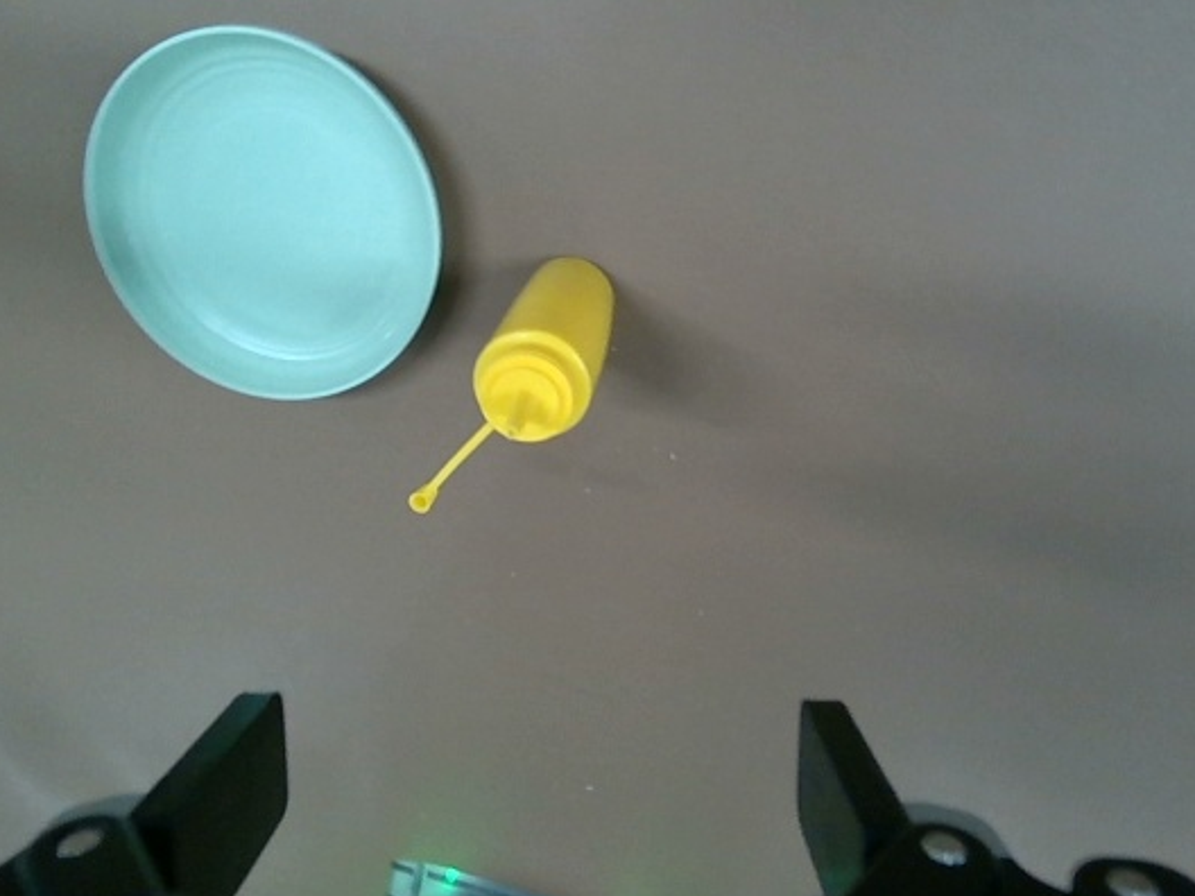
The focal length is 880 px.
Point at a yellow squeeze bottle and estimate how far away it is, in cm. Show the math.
Pixel: (535, 378)
Edge pixels: (473, 372), (577, 423)
Apparent size = √((577 − 473)² + (423 − 372)²) = 116 px
Actual size ≈ 4.6 cm
Depth = focal length × actual size ÷ apparent size = 880 × 4.6 ÷ 116 = 34.9 cm
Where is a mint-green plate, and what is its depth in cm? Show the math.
Pixel: (256, 182)
Edge pixels: (262, 30), (262, 394)
Apparent size = 394 − 30 = 364 px
Actual size ≈ 19.7 cm
Depth = focal length × actual size ÷ apparent size = 880 × 19.7 ÷ 364 = 47.6 cm
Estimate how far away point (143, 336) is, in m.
0.532
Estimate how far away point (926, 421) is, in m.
0.480
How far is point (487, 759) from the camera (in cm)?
62.3
